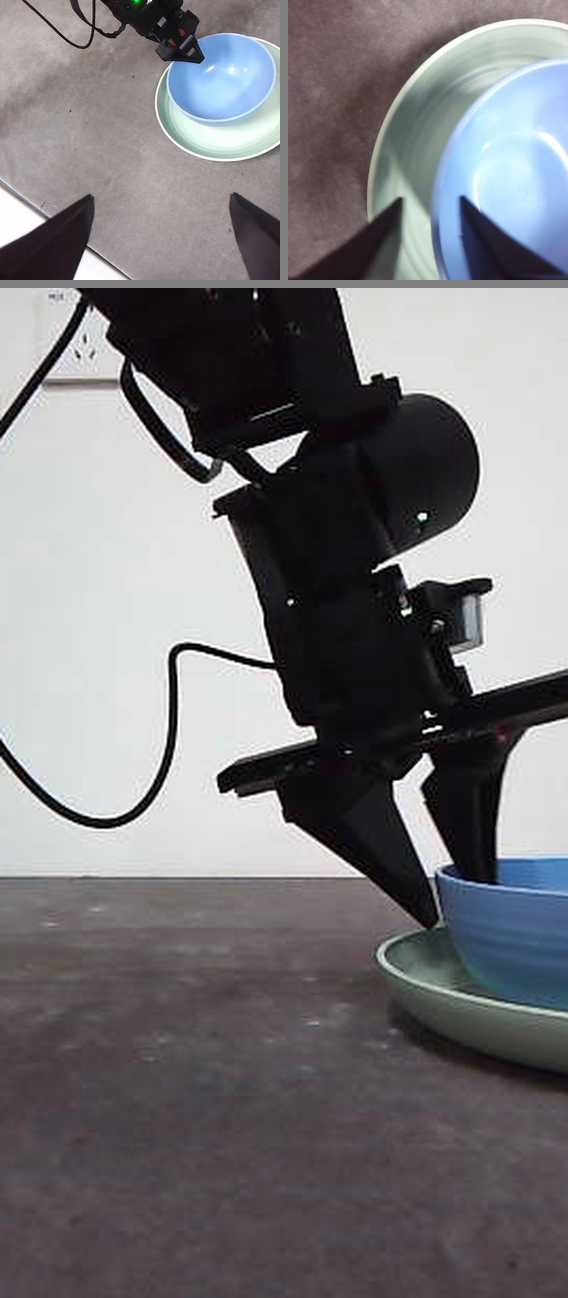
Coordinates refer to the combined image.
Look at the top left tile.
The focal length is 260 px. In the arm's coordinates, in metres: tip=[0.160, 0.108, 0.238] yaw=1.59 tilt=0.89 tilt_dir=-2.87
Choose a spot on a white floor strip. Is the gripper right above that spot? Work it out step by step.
White floor strip: at (5, 216)
Spot straight below the gripper: (215, 248)
Offset right in the picture ≈ -0.304 m
Offset up in the picture ≈ 0.049 m
Picture right, in the arm's axes = (cos(yaw), sin(yaw)) = (cos(1.59), sin(1.59)) = (-0.019, 1.000)
Picture up, in the arm's axes = (-sin(yaw), cos(yaw)) = (-1.000, -0.019)
Move = offset right × picture right + offset up × picture up = -0.304 × (-0.019, 1.000) + 0.049 × (-1.000, -0.019) = (-0.043, -0.305) m
Target = tip + move = (0.160, 0.108) + (-0.043, -0.305) = (0.117, -0.197) m
Length of the move = √((-0.043)² + (-0.305)²) = 0.308 m
Lined up (within 0.02 m)? 0.308 ≥ 0.02, so no
